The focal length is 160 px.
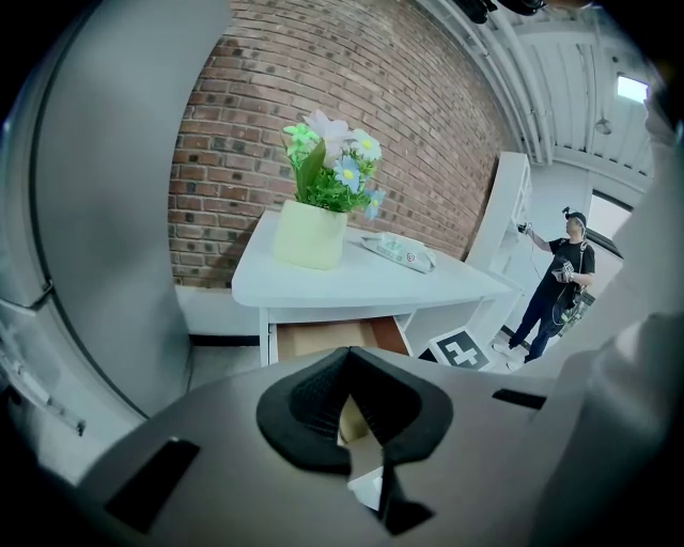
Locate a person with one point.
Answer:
[556,283]

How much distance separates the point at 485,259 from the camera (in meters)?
1.200

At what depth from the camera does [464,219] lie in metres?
1.174

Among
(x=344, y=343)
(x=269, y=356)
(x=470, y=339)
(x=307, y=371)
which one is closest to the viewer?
(x=307, y=371)

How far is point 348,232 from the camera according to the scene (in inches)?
23.85

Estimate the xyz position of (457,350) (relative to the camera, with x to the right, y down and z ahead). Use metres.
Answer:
(0.126, 0.087, 0.147)

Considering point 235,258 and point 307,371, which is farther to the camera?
point 235,258

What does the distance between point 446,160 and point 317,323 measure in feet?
3.959

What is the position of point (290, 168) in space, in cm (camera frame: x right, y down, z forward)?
(-21.2, -41.2, 55.6)

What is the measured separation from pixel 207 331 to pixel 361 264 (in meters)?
0.900

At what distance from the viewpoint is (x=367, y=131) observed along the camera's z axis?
23.22 inches

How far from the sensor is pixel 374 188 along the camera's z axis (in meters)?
0.741

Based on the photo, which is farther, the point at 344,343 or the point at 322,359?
the point at 344,343

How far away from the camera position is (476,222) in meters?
1.283

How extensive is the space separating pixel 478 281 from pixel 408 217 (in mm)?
556

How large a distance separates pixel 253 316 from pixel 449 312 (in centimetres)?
97.0

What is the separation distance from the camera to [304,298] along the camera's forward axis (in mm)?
144

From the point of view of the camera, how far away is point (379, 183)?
0.739 meters
